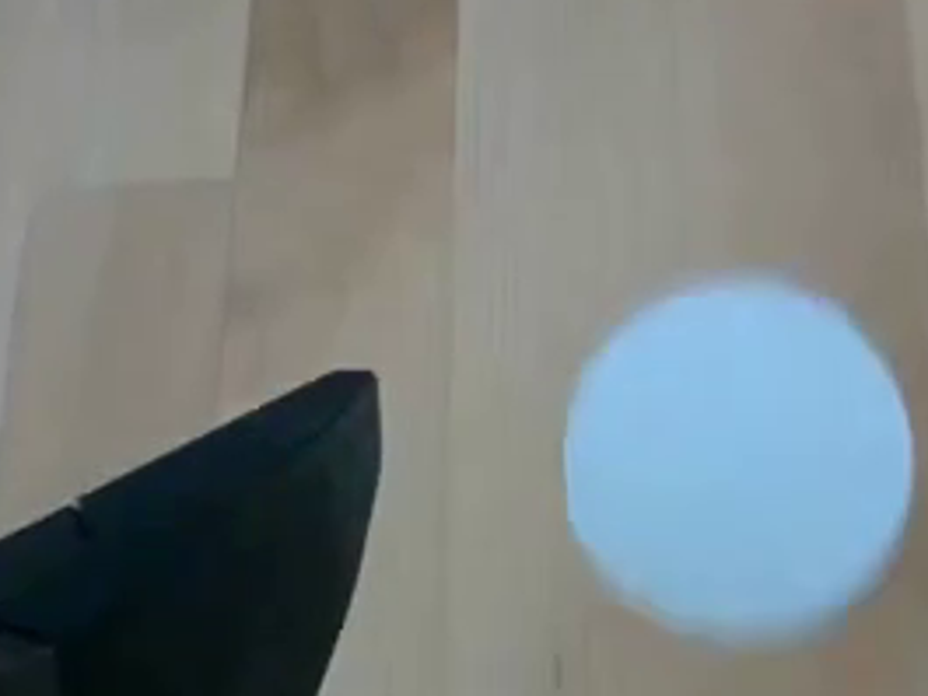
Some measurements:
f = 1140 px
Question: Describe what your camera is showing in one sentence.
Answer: A dark gripper finger reaches in from the lower left over a light wooden surface, with a blurry, pale blue-white round object on the right.

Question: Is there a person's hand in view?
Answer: No, no hand is visible.

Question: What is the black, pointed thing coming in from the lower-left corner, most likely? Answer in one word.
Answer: Gripper

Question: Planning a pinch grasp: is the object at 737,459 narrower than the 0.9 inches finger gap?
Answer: no

